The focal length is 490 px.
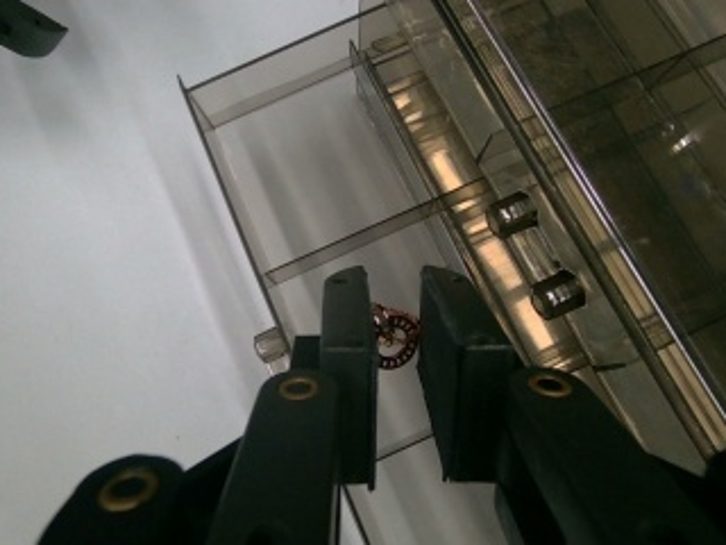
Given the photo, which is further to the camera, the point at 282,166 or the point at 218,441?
the point at 282,166

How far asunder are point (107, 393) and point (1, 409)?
0.148 ft

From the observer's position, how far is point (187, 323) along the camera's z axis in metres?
0.213

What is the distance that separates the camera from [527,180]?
0.421 feet

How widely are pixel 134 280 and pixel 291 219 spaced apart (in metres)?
0.075

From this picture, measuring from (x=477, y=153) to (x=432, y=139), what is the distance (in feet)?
0.127

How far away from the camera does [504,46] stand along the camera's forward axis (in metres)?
0.125

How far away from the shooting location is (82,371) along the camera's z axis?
0.679 feet

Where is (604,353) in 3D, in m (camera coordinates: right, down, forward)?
(0.064, 0.021, 0.132)

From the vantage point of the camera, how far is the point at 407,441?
0.671ft

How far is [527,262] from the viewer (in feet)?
0.441

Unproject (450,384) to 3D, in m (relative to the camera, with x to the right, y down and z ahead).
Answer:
(0.014, 0.018, 0.079)

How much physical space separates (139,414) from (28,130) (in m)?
0.148

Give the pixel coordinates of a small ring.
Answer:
(393, 337)

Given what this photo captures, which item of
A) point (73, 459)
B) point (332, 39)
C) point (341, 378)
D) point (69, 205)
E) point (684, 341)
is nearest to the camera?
point (341, 378)

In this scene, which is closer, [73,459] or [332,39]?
[73,459]

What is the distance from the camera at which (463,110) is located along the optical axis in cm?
14.7

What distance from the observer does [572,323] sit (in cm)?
14.1
